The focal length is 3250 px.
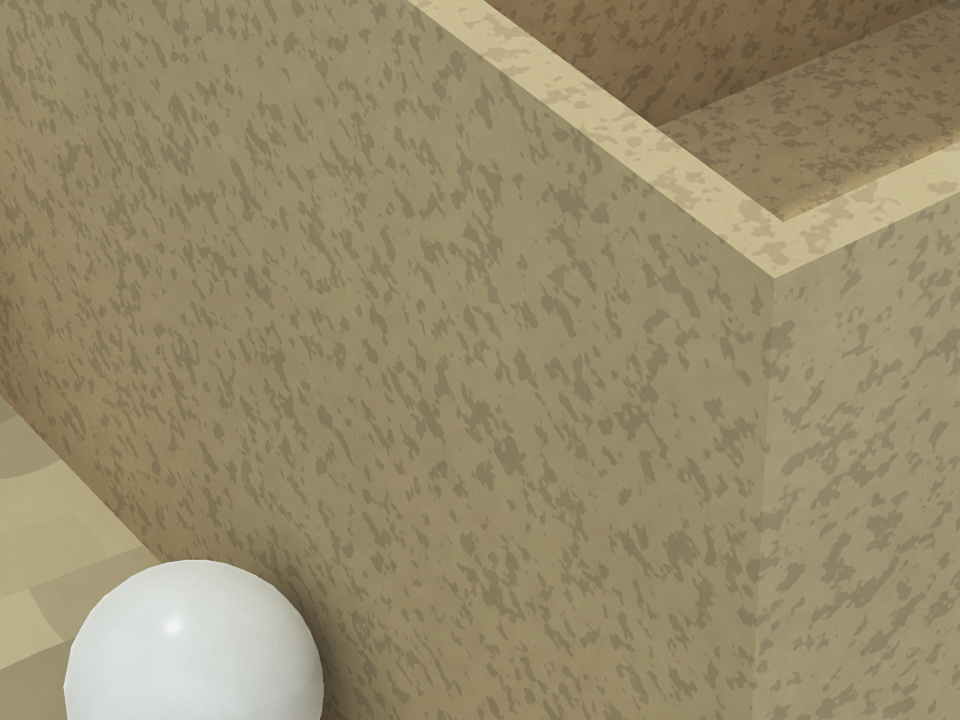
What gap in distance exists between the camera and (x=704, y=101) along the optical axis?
3.053 feet

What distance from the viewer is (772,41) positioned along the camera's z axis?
935 millimetres

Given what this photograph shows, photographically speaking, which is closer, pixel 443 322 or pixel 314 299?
pixel 443 322

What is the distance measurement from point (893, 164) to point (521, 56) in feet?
1.193

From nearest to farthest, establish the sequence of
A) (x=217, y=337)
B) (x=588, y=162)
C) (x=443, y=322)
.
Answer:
(x=588, y=162) → (x=443, y=322) → (x=217, y=337)

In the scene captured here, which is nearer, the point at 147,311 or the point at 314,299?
the point at 314,299

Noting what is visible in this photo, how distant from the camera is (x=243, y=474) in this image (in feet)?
2.371

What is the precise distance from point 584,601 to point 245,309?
11.9 centimetres

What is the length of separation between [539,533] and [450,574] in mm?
45

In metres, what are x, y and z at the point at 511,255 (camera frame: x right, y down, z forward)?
(0.006, -0.019, 0.580)

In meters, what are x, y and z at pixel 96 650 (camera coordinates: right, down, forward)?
(-0.082, 0.062, 0.695)

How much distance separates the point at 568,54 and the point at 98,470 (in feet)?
0.603

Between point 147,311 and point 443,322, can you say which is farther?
point 147,311

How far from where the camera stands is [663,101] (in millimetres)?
920

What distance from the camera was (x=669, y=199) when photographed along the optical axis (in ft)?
1.730

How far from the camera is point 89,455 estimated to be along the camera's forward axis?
801 millimetres

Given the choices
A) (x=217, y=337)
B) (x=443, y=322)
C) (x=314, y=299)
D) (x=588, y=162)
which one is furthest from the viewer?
(x=217, y=337)

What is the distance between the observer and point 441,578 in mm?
657

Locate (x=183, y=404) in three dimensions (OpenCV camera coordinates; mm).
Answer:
(-67, 10, 736)

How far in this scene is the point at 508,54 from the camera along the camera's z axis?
0.561 m

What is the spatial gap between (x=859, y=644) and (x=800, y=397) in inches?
2.68

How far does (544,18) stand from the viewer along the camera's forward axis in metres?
0.874

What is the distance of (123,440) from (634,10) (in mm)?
208
